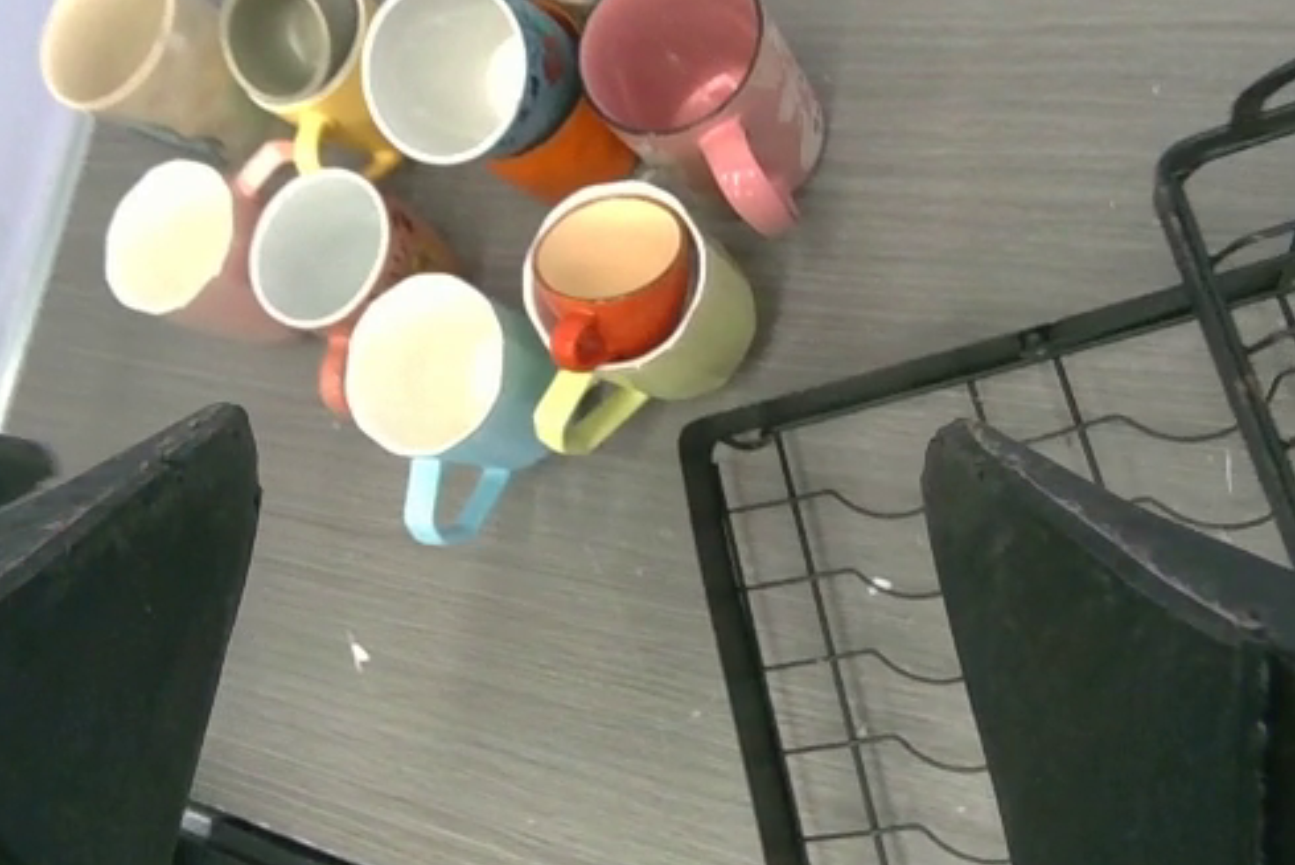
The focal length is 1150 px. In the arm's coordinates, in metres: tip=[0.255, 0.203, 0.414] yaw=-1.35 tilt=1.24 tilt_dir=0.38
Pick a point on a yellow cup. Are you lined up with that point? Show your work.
Yellow cup: pixel (691, 363)
Going straight down, the gripper lands at: (976, 623)
Error right in the image ≈ -0.101 m
Error up in the image ≈ 0.108 m
Image right, in the arm's axes = (cos(yaw), sin(yaw)) = (cos(-1.35), sin(-1.35)) = (0.219, -0.976)
Image up, in the arm's axes = (-sin(yaw), cos(yaw)) = (0.976, 0.219)
Move = error right × image right + error up × image up = -0.101 × (0.219, -0.976) + 0.108 × (0.976, 0.219) = (0.083, 0.122) m
New position = tip + move = (0.255, 0.203) + (0.083, 0.122) = (0.338, 0.325) m
Distance to move = √(0.083² + 0.122²) = 0.148 m
Lined up (within 0.02 m)? 0.148 ≥ 0.02, so no
